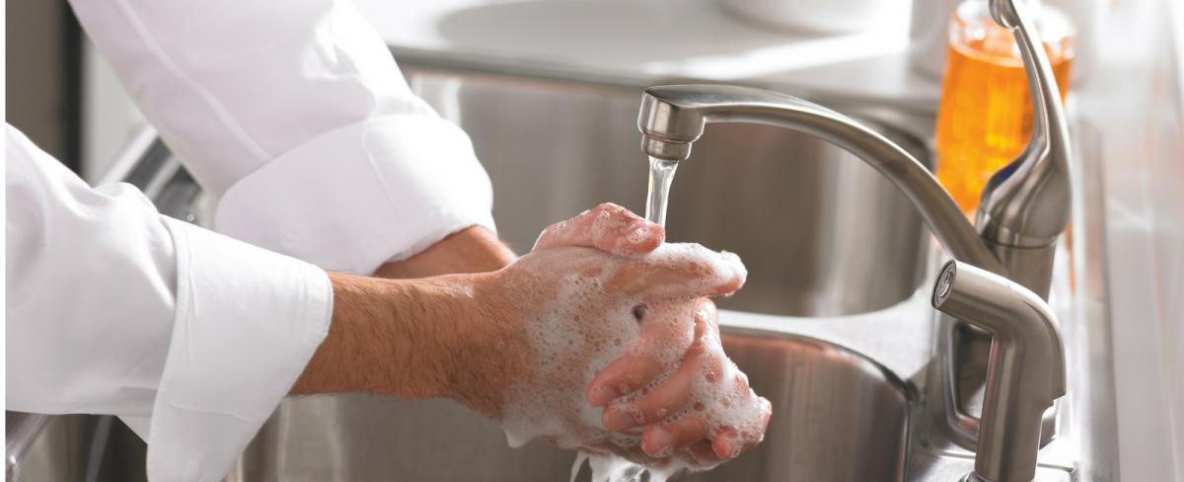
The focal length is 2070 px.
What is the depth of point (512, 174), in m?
1.452
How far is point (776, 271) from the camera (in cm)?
142.6
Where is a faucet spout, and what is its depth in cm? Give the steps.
Location: (807, 118)
Opposite edges: (647, 89), (999, 263)
Size in pixels = √((999 − 647)² + (263 − 89)²) = 393 px
Physical size ≈ 17.8 cm
Distance = focal length × physical size / size in pixels = 2070 × 17.8 / 393 = 93.8 cm
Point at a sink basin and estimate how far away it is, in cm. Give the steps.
Location: (712, 195)
Opposite edges: (410, 84), (923, 258)
Size in pixels = √((923 − 410)² + (258 − 84)²) = 542 px
Physical size ≈ 37.3 cm
Distance = focal length × physical size / size in pixels = 2070 × 37.3 / 542 = 142.5 cm
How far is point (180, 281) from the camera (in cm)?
90.1
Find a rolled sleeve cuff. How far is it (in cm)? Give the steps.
Location: (361, 195)
Opposite edges: (214, 220), (484, 173)
Size in pixels = √((484 − 214)² + (220 − 173)²) = 274 px
Physical size ≈ 15.1 cm
Distance = focal length × physical size / size in pixels = 2070 × 15.1 / 274 = 114.1 cm
